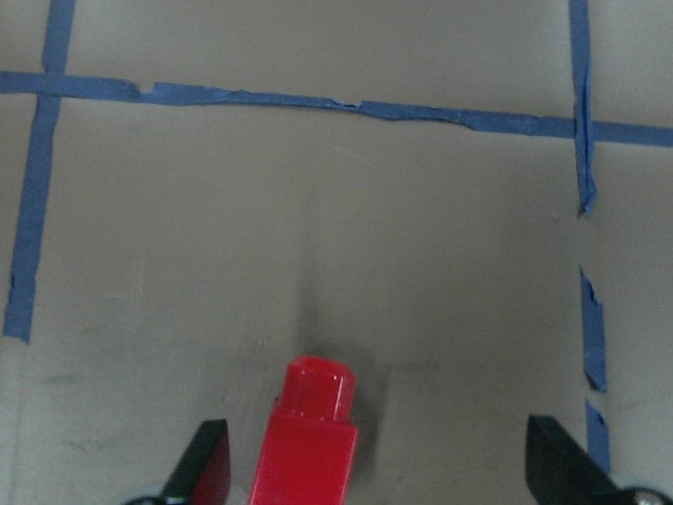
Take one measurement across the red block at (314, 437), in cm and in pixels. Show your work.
Actual size ≈ 3.1 cm
Edges: (267, 426), (354, 447)
Size in the image = √((354 - 267)² + (447 - 426)²) = 89 px
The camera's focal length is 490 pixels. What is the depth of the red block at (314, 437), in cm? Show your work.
Distance from the camera = focal length · actual size / size in the image = 490 · 3.1 / 89 = 17.1 cm
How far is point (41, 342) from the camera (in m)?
0.19
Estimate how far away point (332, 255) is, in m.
0.21
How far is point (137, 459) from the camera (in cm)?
18.9
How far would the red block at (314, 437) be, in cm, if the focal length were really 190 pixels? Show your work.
Distance from the camera = focal length · actual size / size in the image = 190 · 3.1 / 89 = 6.6 cm
